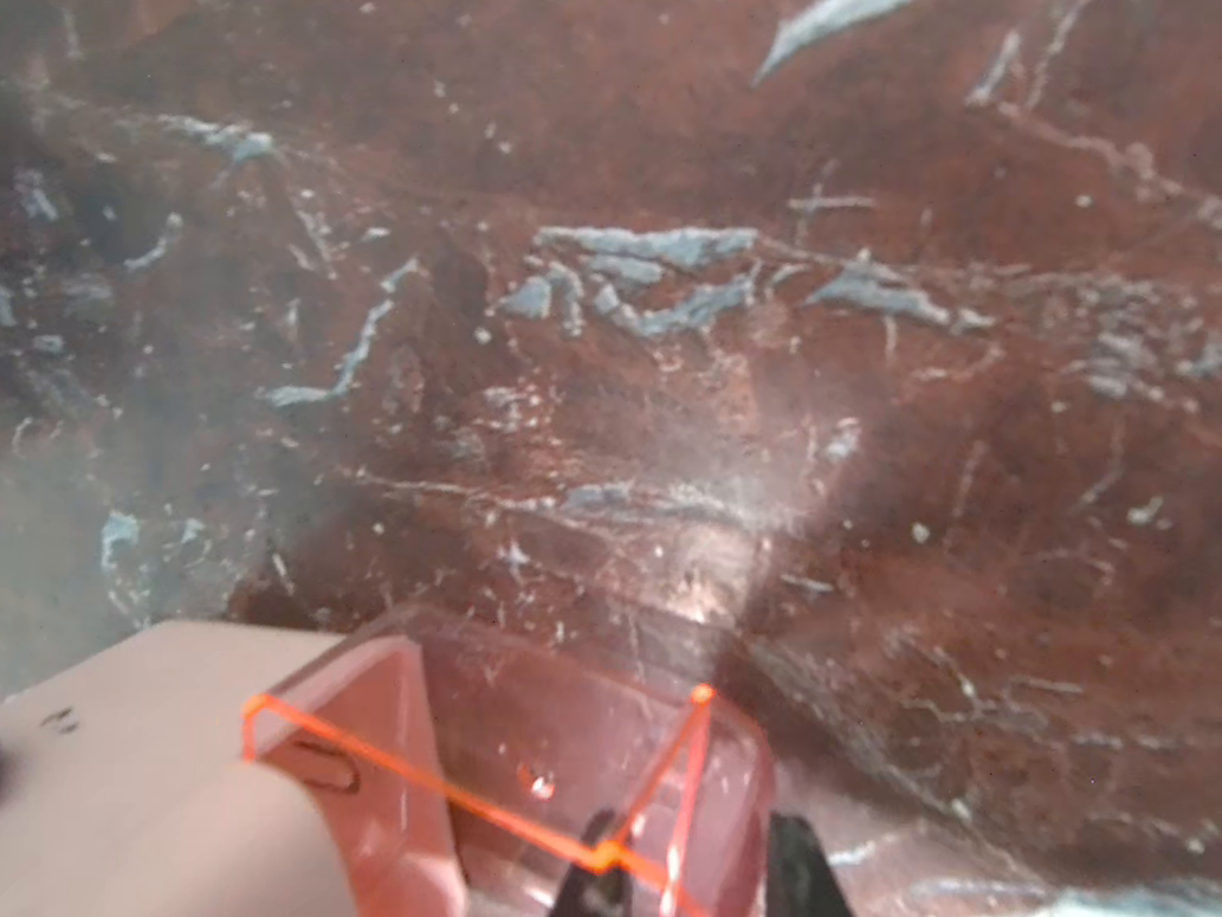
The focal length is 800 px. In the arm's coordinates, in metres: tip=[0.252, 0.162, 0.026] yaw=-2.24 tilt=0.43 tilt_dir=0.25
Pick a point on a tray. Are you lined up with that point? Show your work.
Tray: pixel (560, 747)
Where the gripper would land: (733, 780)
Offset right in the picture ≈ -0.026 m
Offset up in the picture ≈ 0.000 m
Picture right, in the arm's axes = (cos(yaw), sin(yaw)) = (cos(-2.24), sin(-2.24)) = (-0.620, -0.784)
Picture up, in the arm's axes = (-sin(yaw), cos(yaw)) = (0.784, -0.620)
Move = offset right * picture right + offset up * picture up = -0.026 * (-0.620, -0.784) + 0.000 * (0.784, -0.620) = (0.016, 0.020) m
Target = tip + move = (0.252, 0.162) + (0.016, 0.020) = (0.268, 0.182) m
Length of the move = sqrt(0.016^2 + 0.020^2) = 0.026 m
Lined up (within 0.02 m)? 0.026 >= 0.02, so no
